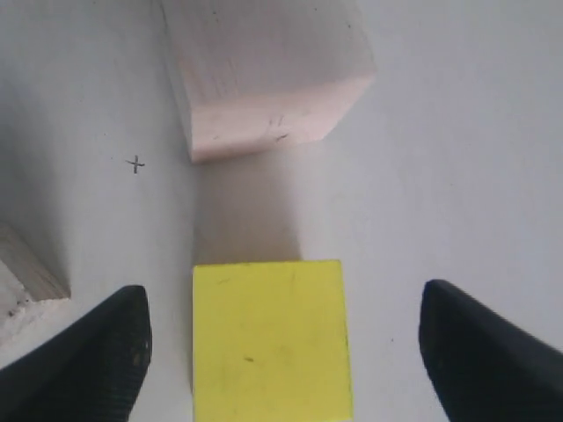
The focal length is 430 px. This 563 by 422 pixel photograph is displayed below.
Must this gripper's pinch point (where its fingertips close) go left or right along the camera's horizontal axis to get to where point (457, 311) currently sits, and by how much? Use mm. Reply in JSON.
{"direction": "right", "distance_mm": 38}

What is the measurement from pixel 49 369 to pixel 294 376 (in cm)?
10.8

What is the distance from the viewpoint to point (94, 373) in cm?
8.8

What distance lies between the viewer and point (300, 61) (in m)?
0.172

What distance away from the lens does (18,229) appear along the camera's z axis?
21.4cm

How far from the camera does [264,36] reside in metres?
0.172

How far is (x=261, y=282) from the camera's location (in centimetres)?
17.2

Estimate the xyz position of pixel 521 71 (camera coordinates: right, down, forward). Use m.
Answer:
(0.163, -0.083, 0.297)

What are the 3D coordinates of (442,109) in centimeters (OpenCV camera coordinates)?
(10.3, -5.4, 27.8)

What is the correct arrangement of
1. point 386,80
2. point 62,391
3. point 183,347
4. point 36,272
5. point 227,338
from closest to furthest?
1. point 62,391
2. point 227,338
3. point 36,272
4. point 183,347
5. point 386,80

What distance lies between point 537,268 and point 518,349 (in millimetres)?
219

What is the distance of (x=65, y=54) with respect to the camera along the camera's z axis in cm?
23.8

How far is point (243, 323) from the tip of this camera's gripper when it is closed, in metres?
0.052

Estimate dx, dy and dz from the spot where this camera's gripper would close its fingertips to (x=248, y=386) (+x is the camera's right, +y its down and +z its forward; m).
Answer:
(-0.014, 0.038, 0.042)

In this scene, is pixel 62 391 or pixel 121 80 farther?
pixel 121 80

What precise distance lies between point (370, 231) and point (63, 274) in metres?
0.163

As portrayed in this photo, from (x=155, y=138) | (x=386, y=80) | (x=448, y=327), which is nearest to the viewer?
(x=448, y=327)

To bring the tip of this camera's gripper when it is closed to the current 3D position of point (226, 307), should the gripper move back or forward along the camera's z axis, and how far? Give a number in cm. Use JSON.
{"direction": "forward", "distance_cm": 4.7}

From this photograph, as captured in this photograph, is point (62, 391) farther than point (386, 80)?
No

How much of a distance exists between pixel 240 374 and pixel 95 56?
0.185m

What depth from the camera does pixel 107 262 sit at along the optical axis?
0.716 feet

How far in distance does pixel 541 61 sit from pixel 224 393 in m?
0.296

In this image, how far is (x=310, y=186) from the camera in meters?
0.249

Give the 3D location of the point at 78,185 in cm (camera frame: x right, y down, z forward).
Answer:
(-10.4, -0.5, 22.4)

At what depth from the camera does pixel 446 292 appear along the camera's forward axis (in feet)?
0.349

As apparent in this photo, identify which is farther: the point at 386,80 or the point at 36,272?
the point at 386,80

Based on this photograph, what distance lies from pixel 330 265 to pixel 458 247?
11.7 centimetres
